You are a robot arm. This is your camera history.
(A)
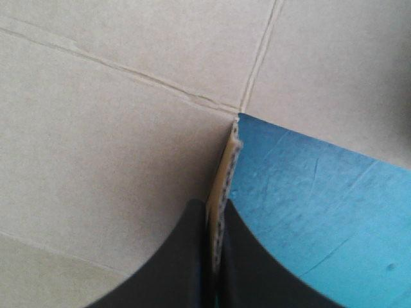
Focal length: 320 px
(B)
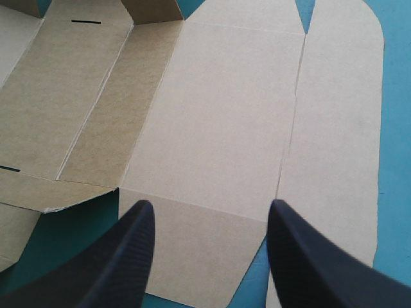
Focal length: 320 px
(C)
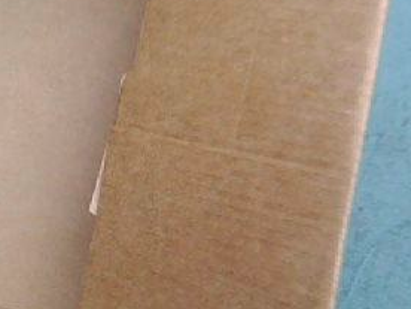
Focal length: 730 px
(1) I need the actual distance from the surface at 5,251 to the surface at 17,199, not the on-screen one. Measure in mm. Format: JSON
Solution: {"value_mm": 23}
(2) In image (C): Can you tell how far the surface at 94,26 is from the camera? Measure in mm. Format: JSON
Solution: {"value_mm": 343}
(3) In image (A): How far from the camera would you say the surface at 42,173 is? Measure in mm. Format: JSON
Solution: {"value_mm": 184}
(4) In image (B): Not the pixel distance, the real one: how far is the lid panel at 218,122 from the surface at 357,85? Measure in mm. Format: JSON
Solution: {"value_mm": 181}
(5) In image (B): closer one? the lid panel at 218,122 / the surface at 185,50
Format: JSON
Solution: {"value": "lid panel at 218,122"}
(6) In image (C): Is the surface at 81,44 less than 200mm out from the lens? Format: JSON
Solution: {"value": false}
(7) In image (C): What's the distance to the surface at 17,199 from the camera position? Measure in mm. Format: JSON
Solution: {"value_mm": 333}
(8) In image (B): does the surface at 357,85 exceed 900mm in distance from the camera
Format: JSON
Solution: {"value": false}
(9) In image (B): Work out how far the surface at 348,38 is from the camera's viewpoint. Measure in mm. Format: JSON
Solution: {"value_mm": 439}
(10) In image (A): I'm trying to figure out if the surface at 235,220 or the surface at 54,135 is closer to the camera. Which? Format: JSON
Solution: {"value": "surface at 235,220"}
